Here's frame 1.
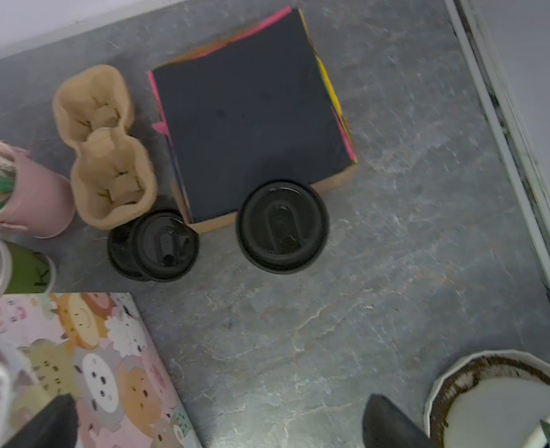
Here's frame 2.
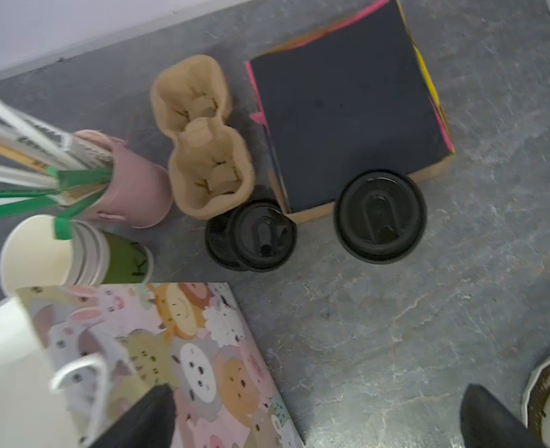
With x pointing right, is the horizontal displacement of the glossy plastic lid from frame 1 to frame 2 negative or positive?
positive

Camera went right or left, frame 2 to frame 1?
right

